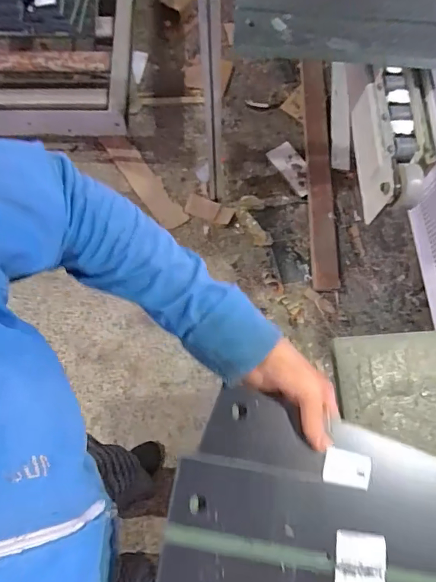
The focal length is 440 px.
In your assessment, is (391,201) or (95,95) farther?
(95,95)

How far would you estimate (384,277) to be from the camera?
61.50 inches

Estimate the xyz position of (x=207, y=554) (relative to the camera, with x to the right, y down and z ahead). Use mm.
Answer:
(-9, 218, 353)

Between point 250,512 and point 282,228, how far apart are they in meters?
1.28

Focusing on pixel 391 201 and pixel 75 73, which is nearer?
pixel 391 201

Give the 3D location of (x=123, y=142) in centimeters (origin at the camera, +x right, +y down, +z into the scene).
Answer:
(-35.4, -55.3, 165.3)

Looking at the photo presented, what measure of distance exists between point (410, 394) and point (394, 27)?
0.50 metres

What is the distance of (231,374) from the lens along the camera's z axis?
0.40m

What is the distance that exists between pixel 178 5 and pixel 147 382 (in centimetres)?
151.9

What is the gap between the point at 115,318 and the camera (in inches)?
56.86

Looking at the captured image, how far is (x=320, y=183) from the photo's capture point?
1597mm

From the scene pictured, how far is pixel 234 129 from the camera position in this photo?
69.46 inches

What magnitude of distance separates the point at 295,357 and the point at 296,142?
1556 mm

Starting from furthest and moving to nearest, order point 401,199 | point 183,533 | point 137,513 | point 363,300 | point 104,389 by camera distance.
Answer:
point 363,300 > point 104,389 > point 137,513 > point 401,199 > point 183,533

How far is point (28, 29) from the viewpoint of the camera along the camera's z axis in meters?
1.48

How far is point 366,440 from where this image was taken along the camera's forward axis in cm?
40.0

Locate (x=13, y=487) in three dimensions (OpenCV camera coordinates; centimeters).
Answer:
(-10.7, 10.3, 22.2)

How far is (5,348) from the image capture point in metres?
0.27

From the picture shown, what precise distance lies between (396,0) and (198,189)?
1040mm

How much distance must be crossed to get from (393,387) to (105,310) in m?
1.11

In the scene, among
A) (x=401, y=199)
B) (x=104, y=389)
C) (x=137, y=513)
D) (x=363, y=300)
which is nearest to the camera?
(x=401, y=199)

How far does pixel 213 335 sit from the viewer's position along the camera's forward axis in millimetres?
388
